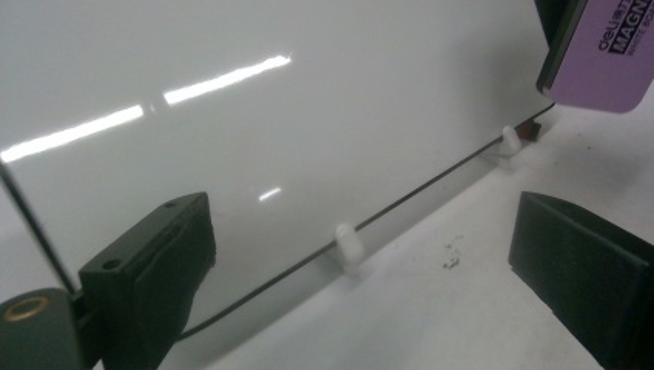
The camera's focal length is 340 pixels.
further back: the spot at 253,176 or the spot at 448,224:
the spot at 448,224
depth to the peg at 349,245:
18.6 centimeters
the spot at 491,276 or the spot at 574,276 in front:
the spot at 574,276
